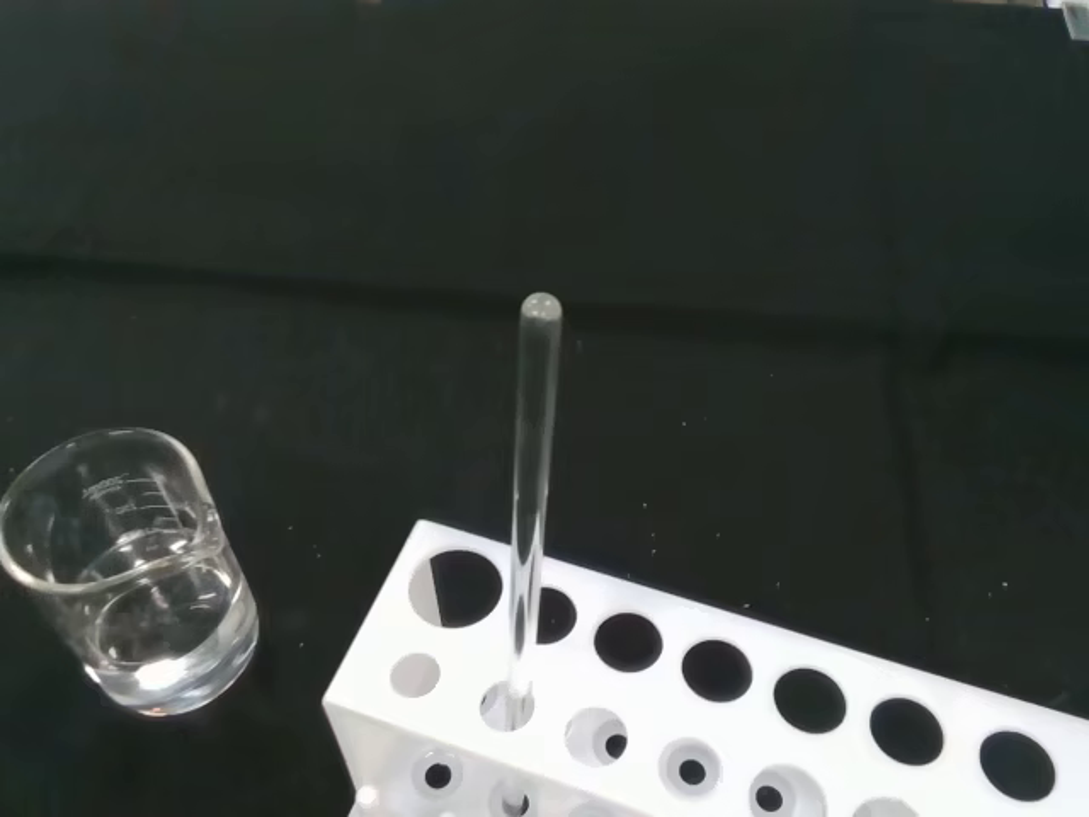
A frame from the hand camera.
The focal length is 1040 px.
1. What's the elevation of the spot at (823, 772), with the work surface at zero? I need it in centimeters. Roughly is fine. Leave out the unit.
9
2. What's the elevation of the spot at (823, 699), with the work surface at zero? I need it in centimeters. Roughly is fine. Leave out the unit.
8
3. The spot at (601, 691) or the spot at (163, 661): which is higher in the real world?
spot at (601, 691)
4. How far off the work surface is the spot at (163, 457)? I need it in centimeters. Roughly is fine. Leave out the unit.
9
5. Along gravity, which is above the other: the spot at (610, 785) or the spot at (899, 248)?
spot at (610, 785)
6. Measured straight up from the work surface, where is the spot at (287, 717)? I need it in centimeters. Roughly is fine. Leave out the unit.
0
